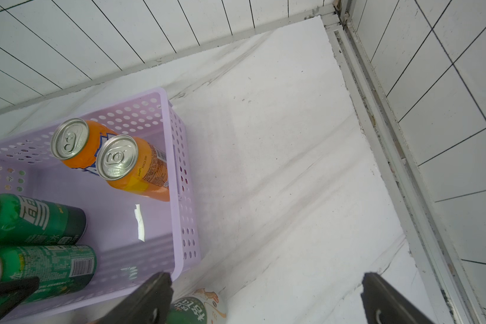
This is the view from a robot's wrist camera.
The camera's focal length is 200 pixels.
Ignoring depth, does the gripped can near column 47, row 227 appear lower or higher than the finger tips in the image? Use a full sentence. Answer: The gripped can near column 47, row 227 is higher in the image.
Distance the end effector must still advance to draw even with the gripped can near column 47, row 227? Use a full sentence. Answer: The axial distance from the jaws to the gripped can near column 47, row 227 is 15.0 cm.
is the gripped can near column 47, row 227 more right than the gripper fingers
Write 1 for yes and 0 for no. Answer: 0
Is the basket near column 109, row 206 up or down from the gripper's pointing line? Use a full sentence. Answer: In the gripper's own frame, the vertical direction toward the basket near column 109, row 206 is down.
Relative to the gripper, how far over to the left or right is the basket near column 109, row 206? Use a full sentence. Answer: The TCP must translate sideways to align with the basket near column 109, row 206, by 27.5 cm left.
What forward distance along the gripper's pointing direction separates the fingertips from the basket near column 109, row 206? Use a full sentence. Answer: Along the gripper's pointing direction, the basket near column 109, row 206 lies ahead of the fingertips by 21.6 cm.
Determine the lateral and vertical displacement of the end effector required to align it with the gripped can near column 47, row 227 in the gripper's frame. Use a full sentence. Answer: To center the gripped can near column 47, row 227 on the tool axis, the gripper moves 31.1 cm left and 10.3 cm down.
